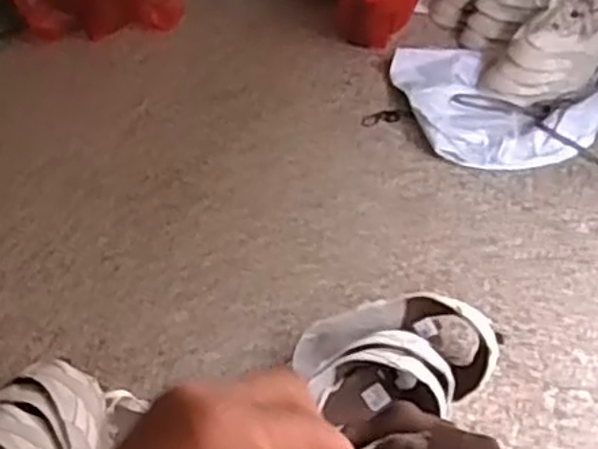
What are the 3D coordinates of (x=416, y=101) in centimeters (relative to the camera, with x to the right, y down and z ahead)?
(20.3, -21.6, 148.0)

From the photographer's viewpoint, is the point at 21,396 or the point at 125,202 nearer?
the point at 21,396

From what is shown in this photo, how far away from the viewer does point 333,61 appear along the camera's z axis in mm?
1620

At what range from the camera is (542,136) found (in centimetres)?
143.2

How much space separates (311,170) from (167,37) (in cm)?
51.4

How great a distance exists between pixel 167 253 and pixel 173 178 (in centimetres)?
17.7

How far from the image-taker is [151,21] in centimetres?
167.1

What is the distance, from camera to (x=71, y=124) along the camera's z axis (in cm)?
142.9

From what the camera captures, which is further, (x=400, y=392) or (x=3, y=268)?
(x=3, y=268)

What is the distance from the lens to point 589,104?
1440 millimetres

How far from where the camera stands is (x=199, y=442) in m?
0.288

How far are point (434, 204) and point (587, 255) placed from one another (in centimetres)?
23.2

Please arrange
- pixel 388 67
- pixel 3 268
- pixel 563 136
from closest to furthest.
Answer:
pixel 3 268 → pixel 563 136 → pixel 388 67

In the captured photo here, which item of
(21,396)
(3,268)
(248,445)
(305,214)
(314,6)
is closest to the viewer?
(248,445)

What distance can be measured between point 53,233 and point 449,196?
2.060ft

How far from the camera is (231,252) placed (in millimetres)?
1218

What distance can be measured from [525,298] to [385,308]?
258 mm

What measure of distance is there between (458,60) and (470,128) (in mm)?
215

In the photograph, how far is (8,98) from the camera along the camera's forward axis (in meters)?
1.476

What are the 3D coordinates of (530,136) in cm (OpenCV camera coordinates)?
(38.4, -14.5, 143.1)

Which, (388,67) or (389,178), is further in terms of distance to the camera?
(388,67)

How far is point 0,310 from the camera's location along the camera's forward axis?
43.43 inches

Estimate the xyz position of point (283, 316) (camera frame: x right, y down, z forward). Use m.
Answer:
(-0.023, 0.129, 1.132)
